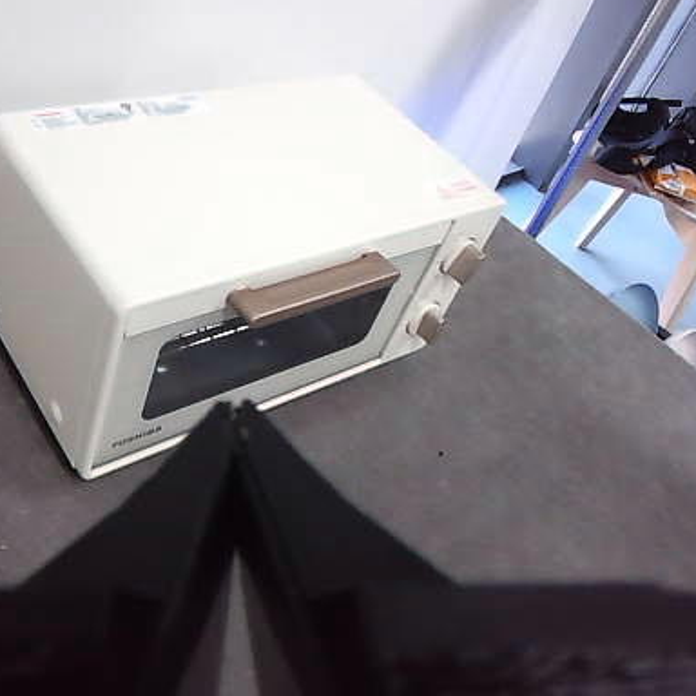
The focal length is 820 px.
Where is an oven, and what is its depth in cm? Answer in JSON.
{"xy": [222, 189], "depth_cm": 57.3}
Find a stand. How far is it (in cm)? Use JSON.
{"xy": [642, 40], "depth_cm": 119.7}
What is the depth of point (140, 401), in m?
0.566
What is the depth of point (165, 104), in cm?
63.9
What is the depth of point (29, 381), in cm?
63.4
